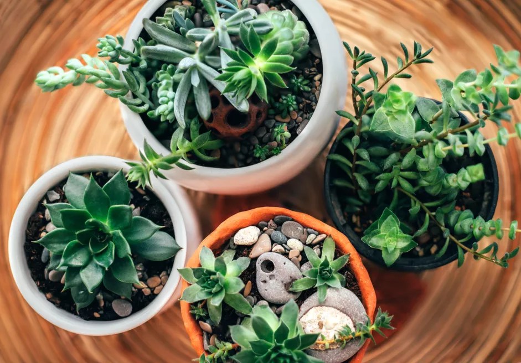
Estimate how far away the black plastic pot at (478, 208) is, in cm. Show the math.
Edge pixels: (324, 199), (498, 199)
Actual size: about 11.6 cm
Size in pixels = 498 - 324 = 174 px
Focal length: about 740 px
Distance = focal length * actual size / size in pixels = 740 * 11.6 / 174 = 49.3 cm
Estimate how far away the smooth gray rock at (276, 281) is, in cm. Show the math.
Edge pixels: (279, 253), (279, 304)
Actual size: about 3.1 cm
Size in pixels = 304 - 253 = 51 px
Distance = focal length * actual size / size in pixels = 740 * 3.1 / 51 = 45.0 cm
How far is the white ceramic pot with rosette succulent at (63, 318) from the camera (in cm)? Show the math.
Edge pixels: (8, 238), (201, 238)
Actual size: about 12.6 cm
Size in pixels = 201 - 8 = 193 px
Distance = focal length * actual size / size in pixels = 740 * 12.6 / 193 = 48.3 cm
